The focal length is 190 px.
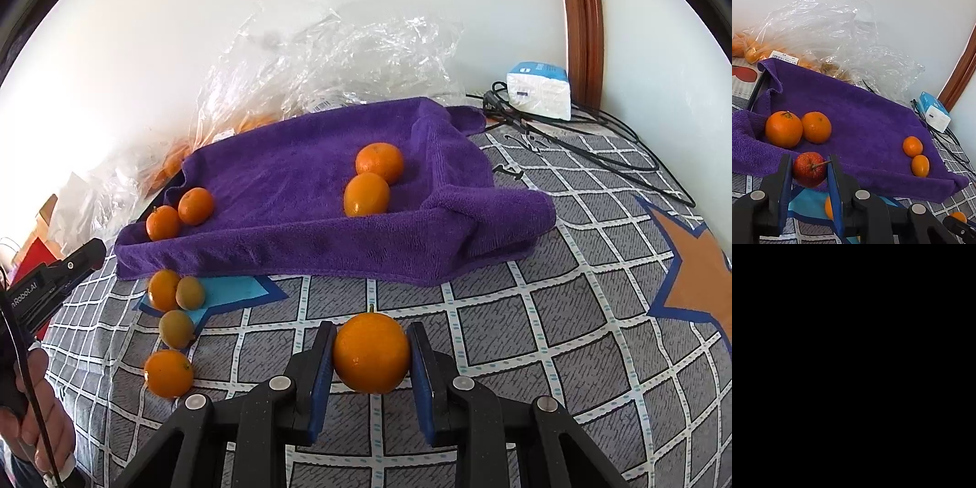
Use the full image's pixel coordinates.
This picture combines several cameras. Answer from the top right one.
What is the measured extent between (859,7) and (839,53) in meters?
0.131

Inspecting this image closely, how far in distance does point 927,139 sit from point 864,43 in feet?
0.889

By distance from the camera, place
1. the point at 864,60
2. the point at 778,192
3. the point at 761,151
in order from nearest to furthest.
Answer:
the point at 778,192 → the point at 761,151 → the point at 864,60

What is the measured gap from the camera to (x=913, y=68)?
0.450m

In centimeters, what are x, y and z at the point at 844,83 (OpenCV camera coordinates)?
(-1.8, -7.4, 35.5)

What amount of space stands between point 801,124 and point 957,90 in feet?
2.286

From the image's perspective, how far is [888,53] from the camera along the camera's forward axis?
1.446 ft

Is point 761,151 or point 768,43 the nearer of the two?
point 761,151

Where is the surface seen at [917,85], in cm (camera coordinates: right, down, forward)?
(23.9, -13.0, 65.1)

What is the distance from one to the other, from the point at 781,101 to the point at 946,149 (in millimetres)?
442

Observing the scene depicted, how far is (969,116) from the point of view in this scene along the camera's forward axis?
639 millimetres

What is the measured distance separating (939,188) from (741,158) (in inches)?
10.91

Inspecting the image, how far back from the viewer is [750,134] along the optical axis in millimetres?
156

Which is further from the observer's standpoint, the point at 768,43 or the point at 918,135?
the point at 918,135

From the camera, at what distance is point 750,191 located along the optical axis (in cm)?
14.4

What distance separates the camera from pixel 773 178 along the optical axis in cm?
8.3

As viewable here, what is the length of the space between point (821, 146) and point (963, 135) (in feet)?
2.076

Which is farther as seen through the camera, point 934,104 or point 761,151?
point 934,104

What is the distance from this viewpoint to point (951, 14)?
511 mm

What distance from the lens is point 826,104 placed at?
324 millimetres

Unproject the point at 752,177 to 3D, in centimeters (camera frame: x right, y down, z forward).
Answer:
(-9.5, 5.6, 15.5)

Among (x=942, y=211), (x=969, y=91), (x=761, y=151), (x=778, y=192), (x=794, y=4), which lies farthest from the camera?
(x=969, y=91)

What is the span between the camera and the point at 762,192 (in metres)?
0.070
